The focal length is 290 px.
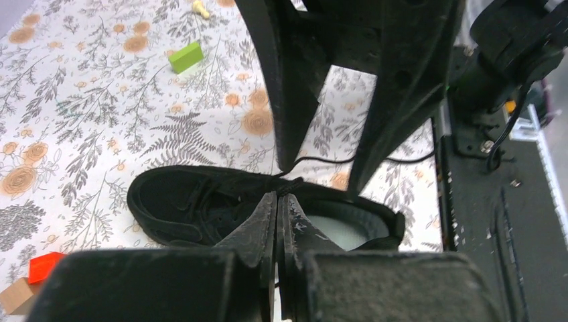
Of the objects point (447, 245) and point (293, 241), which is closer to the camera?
point (293, 241)

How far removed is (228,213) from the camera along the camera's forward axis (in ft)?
0.812

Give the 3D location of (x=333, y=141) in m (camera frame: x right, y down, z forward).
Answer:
(0.064, -0.030, 0.384)

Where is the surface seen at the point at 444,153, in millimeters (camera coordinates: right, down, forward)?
(206, -13, 371)

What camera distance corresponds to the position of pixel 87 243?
0.325 metres

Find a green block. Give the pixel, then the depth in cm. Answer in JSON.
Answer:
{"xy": [185, 57], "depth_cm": 43.2}

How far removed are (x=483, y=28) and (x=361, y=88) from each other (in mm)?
158

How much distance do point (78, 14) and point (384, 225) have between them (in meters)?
0.619

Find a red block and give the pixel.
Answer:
[45, 266]

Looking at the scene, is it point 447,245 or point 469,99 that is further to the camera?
point 469,99

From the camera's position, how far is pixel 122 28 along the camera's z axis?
19.39 inches

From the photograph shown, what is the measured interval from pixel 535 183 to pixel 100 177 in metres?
0.540

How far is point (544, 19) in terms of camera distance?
0.269 metres

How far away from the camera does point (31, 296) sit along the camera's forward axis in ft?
0.914

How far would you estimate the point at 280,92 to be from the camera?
0.511 ft

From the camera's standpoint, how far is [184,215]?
0.267 metres

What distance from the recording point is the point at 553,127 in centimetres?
38.6

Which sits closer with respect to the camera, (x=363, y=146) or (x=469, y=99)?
(x=363, y=146)

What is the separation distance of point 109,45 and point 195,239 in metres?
0.396
